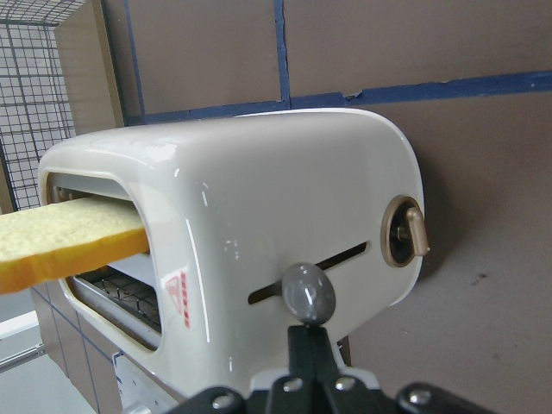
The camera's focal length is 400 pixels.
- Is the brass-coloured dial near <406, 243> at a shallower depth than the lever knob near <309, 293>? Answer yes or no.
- No.
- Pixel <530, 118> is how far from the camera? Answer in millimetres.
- The depth is 201 millimetres.
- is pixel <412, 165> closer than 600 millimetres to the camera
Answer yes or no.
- Yes.
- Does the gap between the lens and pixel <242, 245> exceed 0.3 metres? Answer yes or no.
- No.
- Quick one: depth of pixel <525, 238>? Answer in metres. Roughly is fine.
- It's about 0.22 metres away.
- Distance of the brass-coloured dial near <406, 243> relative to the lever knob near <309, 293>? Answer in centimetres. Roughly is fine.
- About 9 centimetres, straight-line.
